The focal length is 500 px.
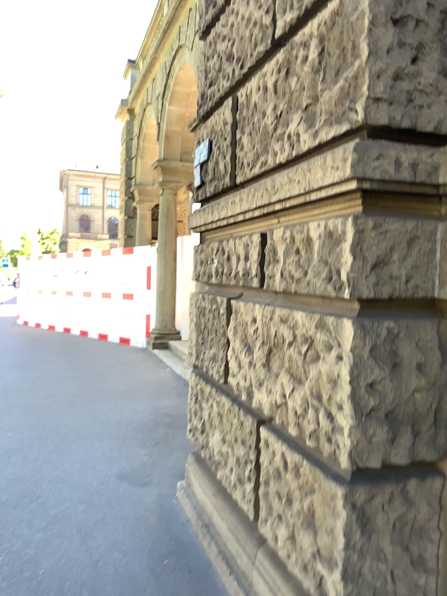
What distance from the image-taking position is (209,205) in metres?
2.77

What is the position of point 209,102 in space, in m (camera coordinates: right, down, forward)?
(-0.09, -1.12, 2.88)

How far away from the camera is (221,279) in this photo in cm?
260

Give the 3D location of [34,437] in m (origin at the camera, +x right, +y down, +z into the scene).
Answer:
(-1.70, 1.27, 4.46)

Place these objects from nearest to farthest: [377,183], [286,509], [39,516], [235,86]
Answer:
1. [377,183]
2. [286,509]
3. [235,86]
4. [39,516]

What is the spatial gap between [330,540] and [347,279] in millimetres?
823

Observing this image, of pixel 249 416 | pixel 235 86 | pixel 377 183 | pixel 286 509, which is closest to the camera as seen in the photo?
pixel 377 183

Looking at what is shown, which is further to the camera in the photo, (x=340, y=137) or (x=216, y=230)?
(x=216, y=230)

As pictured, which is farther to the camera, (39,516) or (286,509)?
(39,516)

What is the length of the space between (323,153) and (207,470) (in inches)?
79.3

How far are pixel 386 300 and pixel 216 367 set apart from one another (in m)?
1.33

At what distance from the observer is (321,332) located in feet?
5.23

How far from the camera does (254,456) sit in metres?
2.15

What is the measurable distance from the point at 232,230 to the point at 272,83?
692mm

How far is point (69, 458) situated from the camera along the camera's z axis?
398 centimetres

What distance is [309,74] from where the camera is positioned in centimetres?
175

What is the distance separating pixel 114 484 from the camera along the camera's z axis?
3508mm

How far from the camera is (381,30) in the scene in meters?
1.43

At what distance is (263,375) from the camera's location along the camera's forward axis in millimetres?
2066

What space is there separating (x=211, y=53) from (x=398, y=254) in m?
1.90

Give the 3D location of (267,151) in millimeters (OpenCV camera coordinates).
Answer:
(181, -605, 2074)

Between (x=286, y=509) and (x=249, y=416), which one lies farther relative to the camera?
(x=249, y=416)

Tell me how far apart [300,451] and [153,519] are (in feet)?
5.33
